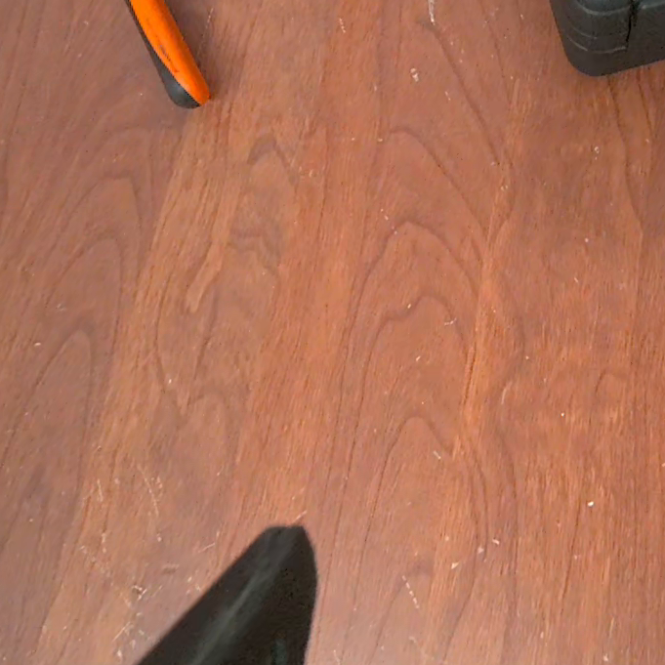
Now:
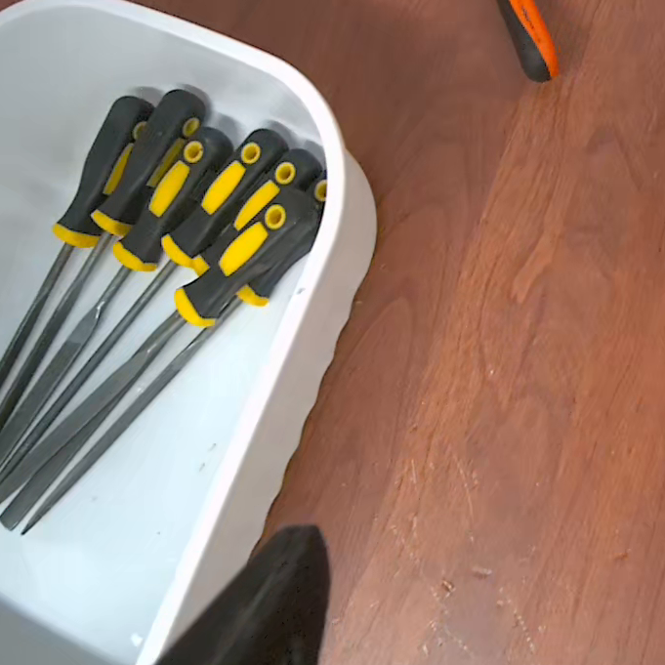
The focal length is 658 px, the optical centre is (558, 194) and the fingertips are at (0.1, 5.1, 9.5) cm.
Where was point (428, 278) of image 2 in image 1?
[104, 308]
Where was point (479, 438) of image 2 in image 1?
[162, 445]
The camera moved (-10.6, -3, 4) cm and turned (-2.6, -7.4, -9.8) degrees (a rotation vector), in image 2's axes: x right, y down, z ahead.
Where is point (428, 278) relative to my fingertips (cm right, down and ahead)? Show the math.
In image 1: (104, 308)
Lens distortion: small
With the camera's turn undone = (104, 308) rotated by (2.6, 7.4, 9.8) degrees = (212, 205)
Parallax in x = 212 - 428 = -216 px
Pixels from centre = 212 - 558 = -346 px
Depth = (focal length * move right - pixels from centre * move ahead) / parallax = (658 * (-10.6) - (-346) * 4) / (-216) = (-6974.8 - (-1384)) / (-216) = -5590.8 / (-216) = 25.9 cm
Right of the camera ≈ -5.1 cm
Down from the camera ≈ 3.1 cm
Offset = (right, down, depth) - fingertips = (-5.1, 3.1, 25.9) - (0.1, 5.1, 9.5) = (-5.2, -2.0, 16.4) cm
Between the fingers? no
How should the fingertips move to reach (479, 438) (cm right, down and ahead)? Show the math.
In image 1: (162, 445)
Lens distortion: small
With the camera's turn undone = (162, 445) rotated by (2.6, 7.4, 9.8) degrees = (243, 338)
Parallax in x = 243 - 479 = -236 px
Pixels from centre = 243 - 558 = -315 px
Depth = (focal length * move right - pixels from centre * move ahead) / parallax = (658 * (-10.6) - (-315) * 4) / (-236) = (-6974.8 - (-1260)) / (-236) = -5714.8 / (-236) = 24.2 cm
Right of the camera ≈ -2.9 cm
Down from the camera ≈ 8.4 cm
Offset = (right, down, depth) - fingertips = (-2.9, 8.4, 24.2) - (0.1, 5.1, 9.5) = (-3.0, 3.3, 14.7) cm
Between the fingers? no
